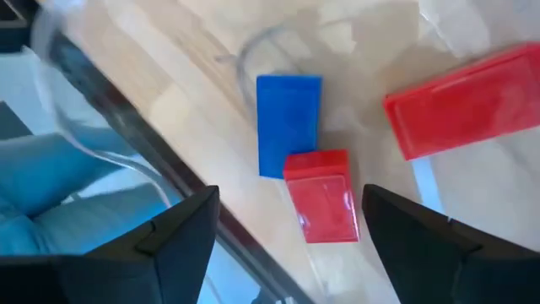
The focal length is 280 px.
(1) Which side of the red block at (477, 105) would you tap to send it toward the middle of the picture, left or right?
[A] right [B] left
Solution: A
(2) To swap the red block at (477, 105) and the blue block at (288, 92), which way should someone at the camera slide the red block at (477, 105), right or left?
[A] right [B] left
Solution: B
